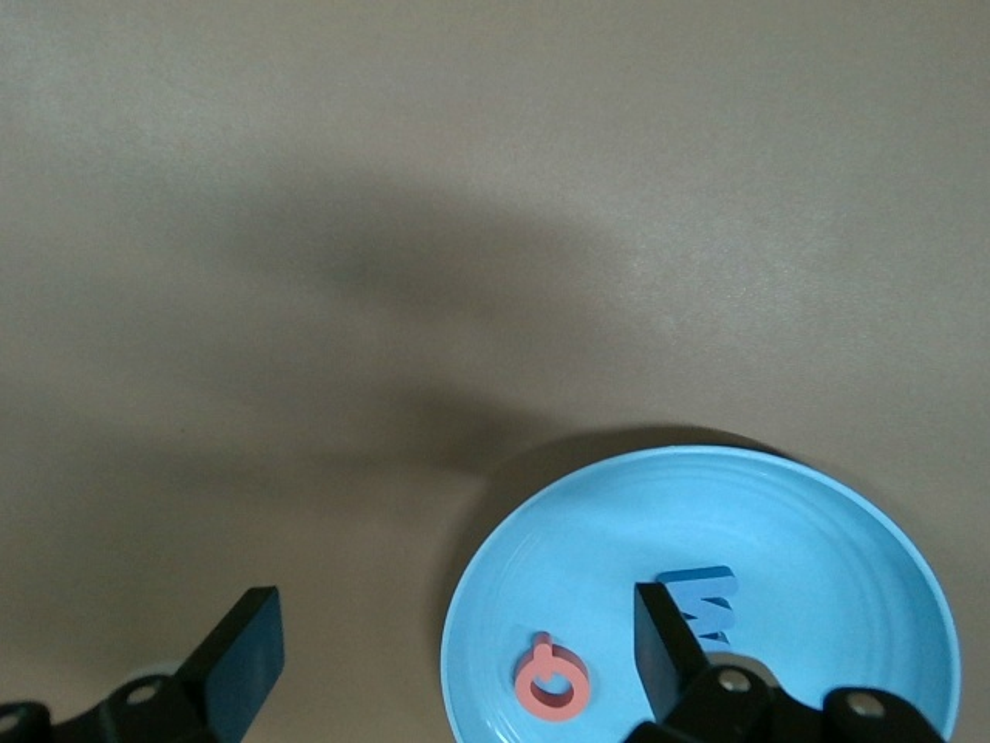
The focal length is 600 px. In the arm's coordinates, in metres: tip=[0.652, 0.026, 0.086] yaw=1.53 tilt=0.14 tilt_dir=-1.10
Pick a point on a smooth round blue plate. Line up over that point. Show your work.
Smooth round blue plate: pixel (840, 604)
Going straight down, the gripper lands at: (496, 477)
Gap right in the picture ~ 0.140 m
Gap up in the picture ~ -0.048 m
Picture right, in the arm's axes = (cos(yaw), sin(yaw)) = (cos(1.53), sin(1.53)) = (0.041, 0.999)
Picture up, in the arm's axes = (-sin(yaw), cos(yaw)) = (-0.999, 0.041)
Move = gap right * picture right + gap up * picture up = 0.140 * (0.041, 0.999) + (-0.048) * (-0.999, 0.041) = (0.054, 0.138) m
New position = tip + move = (0.652, 0.026) + (0.054, 0.138) = (0.706, 0.164) m
Length of the move = sqrt(0.054**2 + 0.138**2) = 0.148 m
Already lined up (within 0.02 m)? 0.148 >= 0.02, so no
